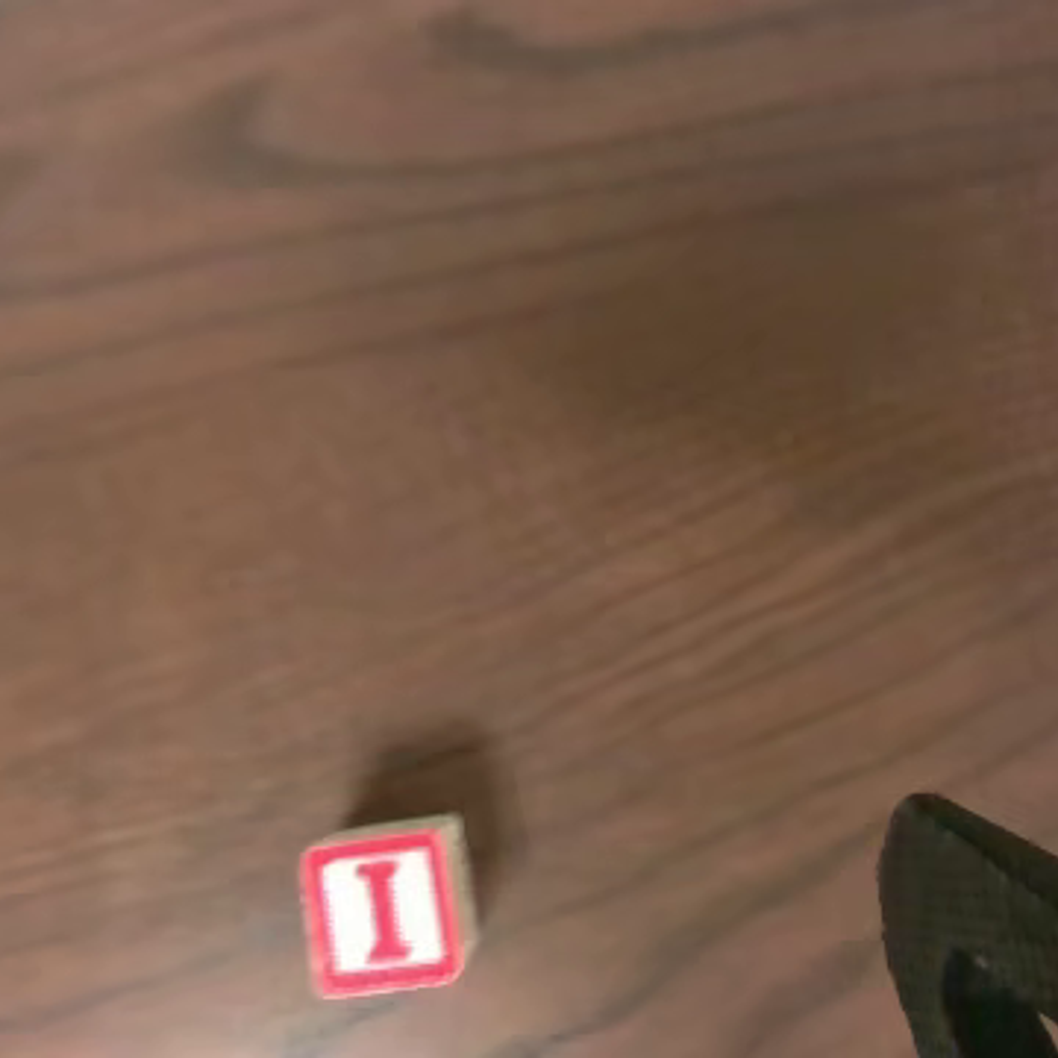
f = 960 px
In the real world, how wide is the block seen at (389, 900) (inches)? 1.4
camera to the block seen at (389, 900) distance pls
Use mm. 195
